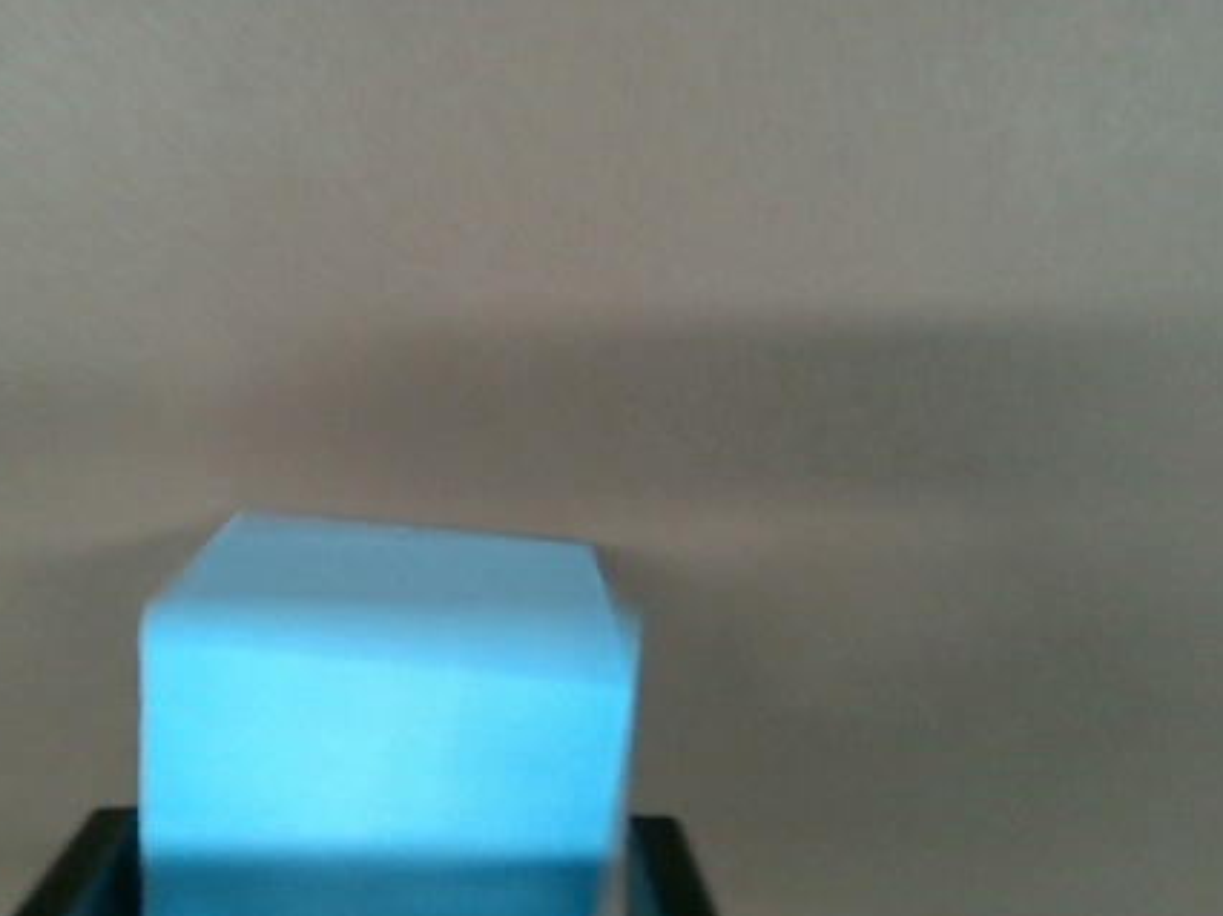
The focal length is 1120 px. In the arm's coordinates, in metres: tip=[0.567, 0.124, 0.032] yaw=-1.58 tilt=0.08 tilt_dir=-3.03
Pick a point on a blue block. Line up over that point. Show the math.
Blue block: at (380, 756)
Spot straight below the gripper: (393, 862)
Offset right in the picture ~ 0.000 m
Offset up in the picture ~ 0.029 m
Picture right, in the arm's axes = (cos(yaw), sin(yaw)) = (cos(-1.58), sin(-1.58)) = (-0.009, -1.000)
Picture up, in the arm's axes = (-sin(yaw), cos(yaw)) = (1.000, -0.009)
Move = offset right * picture right + offset up * picture up = 0.000 * (-0.009, -1.000) + 0.029 * (1.000, -0.009) = (0.029, 0.000) m
New position = tip + move = (0.567, 0.124) + (0.029, 0.000) = (0.596, 0.124) m
Distance to move = sqrt(0.029**2 + 0.000**2) = 0.029 m
Lined up before moving (within 0.02 m)? 0.029 >= 0.02, so no
